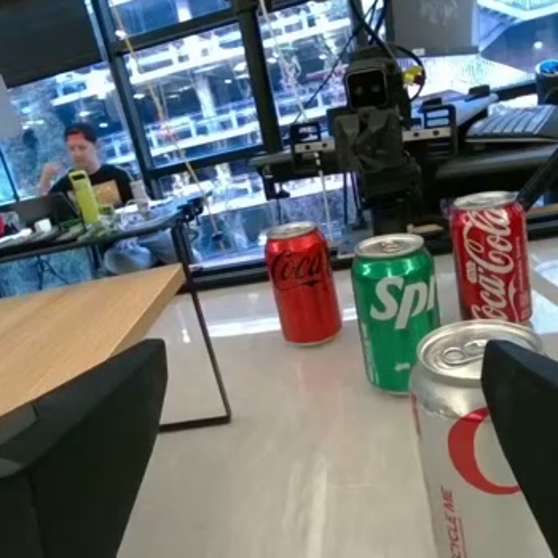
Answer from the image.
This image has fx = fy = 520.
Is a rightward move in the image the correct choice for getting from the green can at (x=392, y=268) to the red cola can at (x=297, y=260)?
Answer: no
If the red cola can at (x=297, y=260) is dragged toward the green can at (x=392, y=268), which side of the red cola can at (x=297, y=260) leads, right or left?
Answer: right
